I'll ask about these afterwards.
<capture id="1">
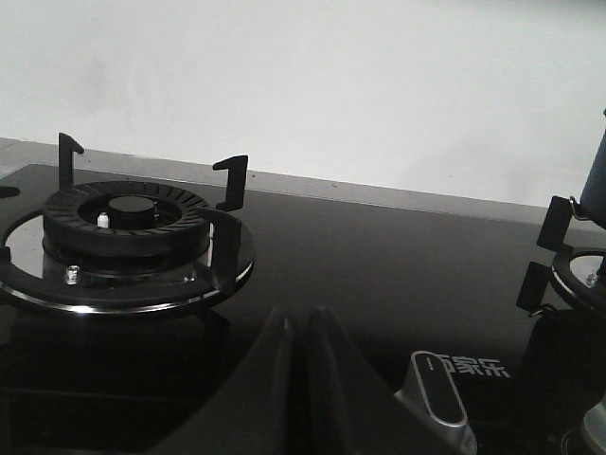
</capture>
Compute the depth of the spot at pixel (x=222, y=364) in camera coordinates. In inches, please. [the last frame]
About 9.6 inches.
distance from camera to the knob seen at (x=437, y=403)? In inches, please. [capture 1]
About 7.0 inches.
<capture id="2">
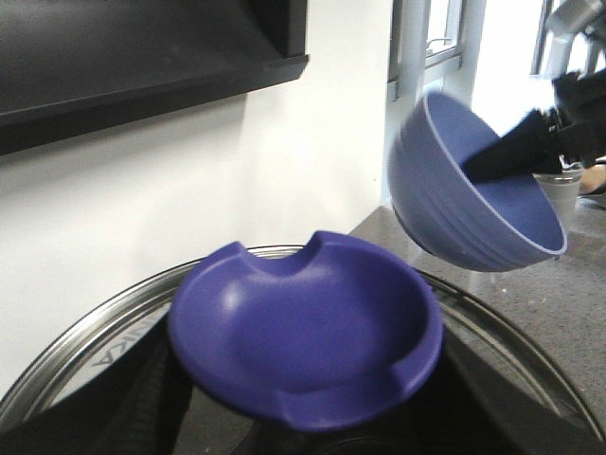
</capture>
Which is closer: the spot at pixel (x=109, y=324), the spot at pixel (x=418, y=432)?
The spot at pixel (x=418, y=432).
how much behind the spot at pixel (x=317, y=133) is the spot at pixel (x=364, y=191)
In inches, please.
About 7.2 inches.
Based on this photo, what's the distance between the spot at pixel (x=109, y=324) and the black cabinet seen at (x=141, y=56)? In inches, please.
About 8.4 inches.
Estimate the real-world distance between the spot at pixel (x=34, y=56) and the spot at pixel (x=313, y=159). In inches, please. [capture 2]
About 16.5 inches.
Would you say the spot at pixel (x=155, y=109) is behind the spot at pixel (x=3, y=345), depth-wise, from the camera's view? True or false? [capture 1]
True.
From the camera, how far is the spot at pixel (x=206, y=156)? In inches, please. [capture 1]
About 23.0 inches.
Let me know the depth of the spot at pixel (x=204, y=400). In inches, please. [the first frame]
About 8.6 inches.
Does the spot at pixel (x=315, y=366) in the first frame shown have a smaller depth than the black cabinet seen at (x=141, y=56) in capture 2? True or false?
True.
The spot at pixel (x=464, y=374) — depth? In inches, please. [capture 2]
About 3.6 inches.
